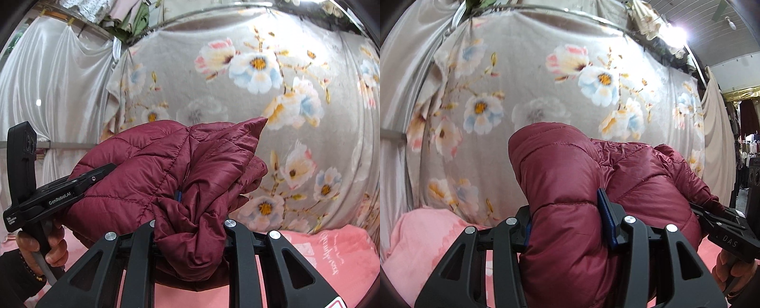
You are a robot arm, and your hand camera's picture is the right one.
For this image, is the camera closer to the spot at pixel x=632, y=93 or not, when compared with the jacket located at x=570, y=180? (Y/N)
N

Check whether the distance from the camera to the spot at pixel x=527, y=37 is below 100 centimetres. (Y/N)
Y

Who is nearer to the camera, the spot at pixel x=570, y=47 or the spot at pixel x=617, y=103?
the spot at pixel x=570, y=47

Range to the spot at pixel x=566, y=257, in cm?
5.5 centimetres

